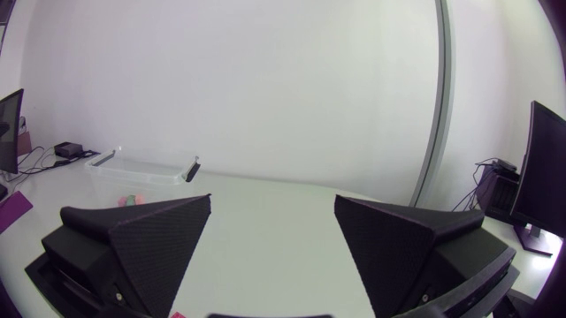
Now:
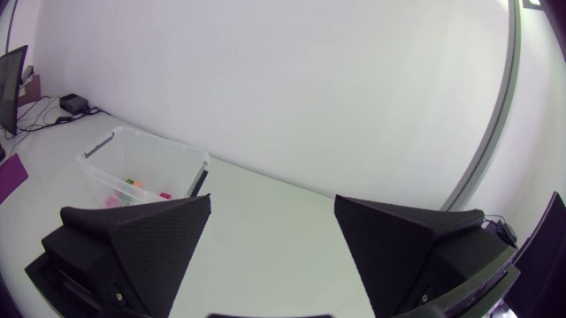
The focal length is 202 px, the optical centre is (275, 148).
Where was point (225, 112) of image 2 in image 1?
[208, 129]
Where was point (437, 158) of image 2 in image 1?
[408, 123]
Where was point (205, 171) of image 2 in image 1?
[197, 164]
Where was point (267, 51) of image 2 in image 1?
[233, 69]
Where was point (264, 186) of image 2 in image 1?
[256, 186]
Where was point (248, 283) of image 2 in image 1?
[255, 259]
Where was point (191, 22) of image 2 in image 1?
[167, 58]
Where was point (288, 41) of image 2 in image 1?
[248, 56]
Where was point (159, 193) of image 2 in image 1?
hidden
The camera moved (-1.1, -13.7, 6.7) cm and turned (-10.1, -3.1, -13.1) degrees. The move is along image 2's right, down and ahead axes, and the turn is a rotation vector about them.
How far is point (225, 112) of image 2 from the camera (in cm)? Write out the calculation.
Same point in image 1: (208, 129)
Lens distortion: small
Without the rotation = (208, 129) rotated by (10.1, 3.1, 13.1) degrees = (228, 79)
Parallax in y = 79 − 112 = -33 px
Pixels from centre = 79 − 148 = -69 px
Depth = (focal length × move down − pixels from centre × move ahead) ÷ parallax = (202 × (-13.7) − (-69) × 6.7) ÷ (-33) = (-2767.4 − (-462.3)) ÷ (-33) = -2305.1 ÷ (-33) = 69.9 cm
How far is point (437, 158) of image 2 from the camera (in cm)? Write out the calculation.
Same point in image 1: (408, 123)
Lens distortion: too large to triangulate
Depth by eye ≈ 62.5 cm
